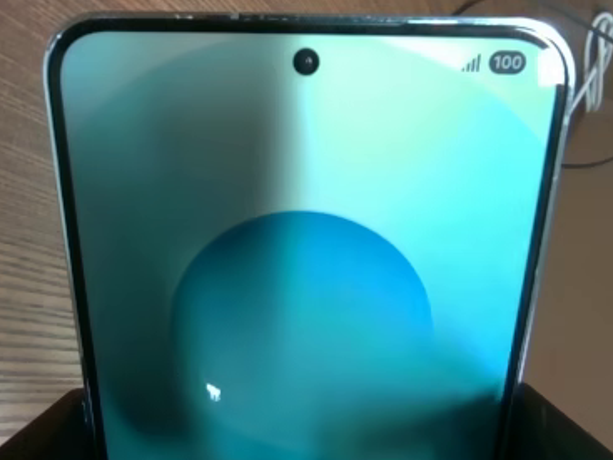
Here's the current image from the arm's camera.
<question>Need to know the nearer one: the spot at pixel x=132, y=258 or the spot at pixel x=313, y=4.</question>
<answer>the spot at pixel x=132, y=258</answer>
<question>Range to the spot at pixel x=338, y=92? Roughly is fine.</question>
<answer>~8 cm</answer>
<question>what's the real distance the spot at pixel x=134, y=367 to the spot at pixel x=313, y=4
Roughly is fine.</question>
<answer>~29 cm</answer>
<question>The spot at pixel x=132, y=258 and the spot at pixel x=364, y=208: distance? Roughly is fine.</question>
<answer>~4 cm</answer>
<question>How far does the spot at pixel x=82, y=136 lie from the point of view of this shot? Roughly is fine.</question>
<answer>~8 cm</answer>
<question>What's the 3D distance the spot at pixel x=338, y=92 to the spot at pixel x=221, y=442? Roughly is fine.</question>
<answer>~6 cm</answer>
<question>How far does the spot at pixel x=364, y=208 lie from the point of view of this shot? Roughly is fine.</question>
<answer>~8 cm</answer>
<question>Depth estimate for the spot at pixel x=134, y=367, please. Roughly is fine.</question>
<answer>~9 cm</answer>
